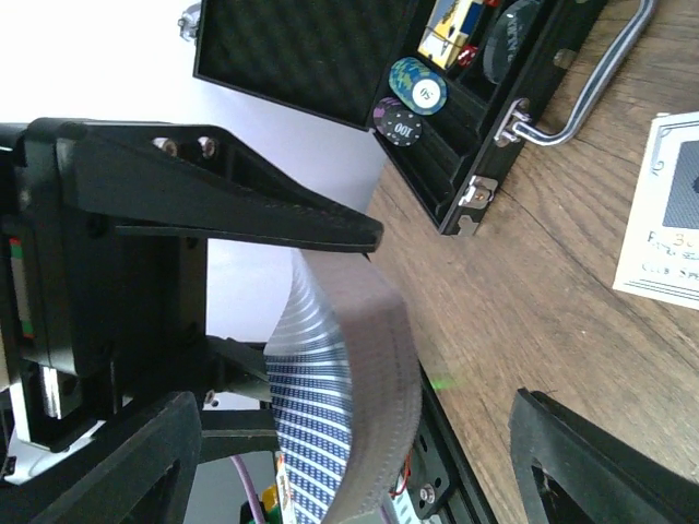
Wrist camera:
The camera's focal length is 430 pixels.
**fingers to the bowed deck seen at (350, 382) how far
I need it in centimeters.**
approx. 1.5 centimeters

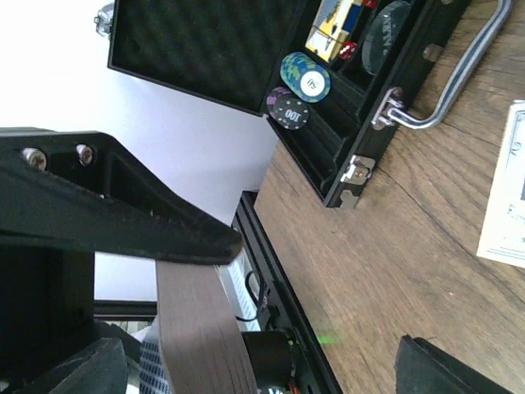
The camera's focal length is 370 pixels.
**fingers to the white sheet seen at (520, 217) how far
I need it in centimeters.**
approx. 17.8 centimeters

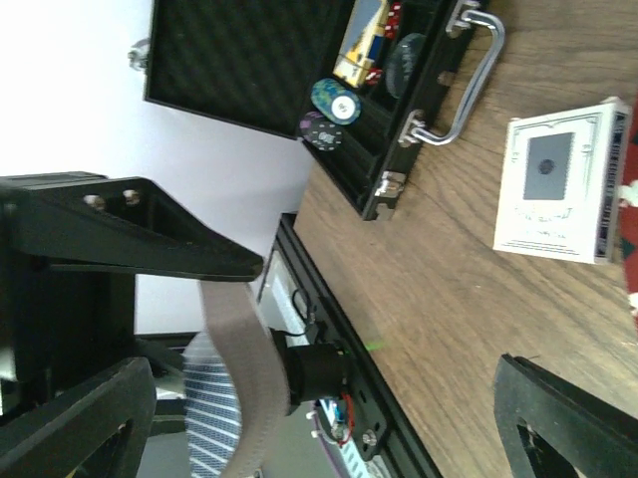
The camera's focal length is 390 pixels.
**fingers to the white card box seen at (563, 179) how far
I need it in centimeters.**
approx. 20.8 centimeters

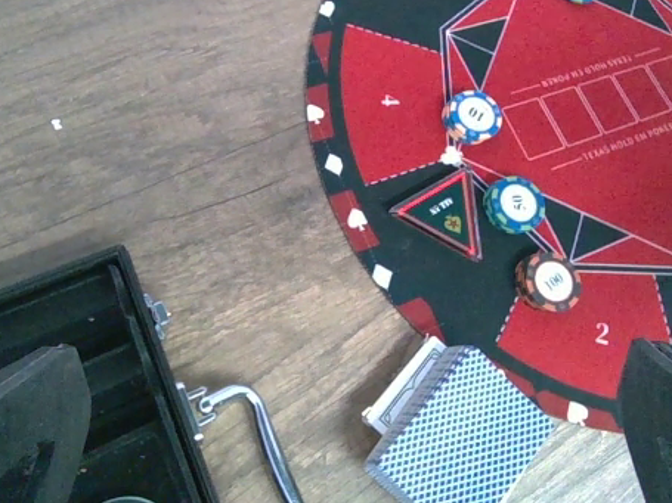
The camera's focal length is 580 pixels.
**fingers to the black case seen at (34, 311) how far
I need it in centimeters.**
approx. 29.3 centimeters

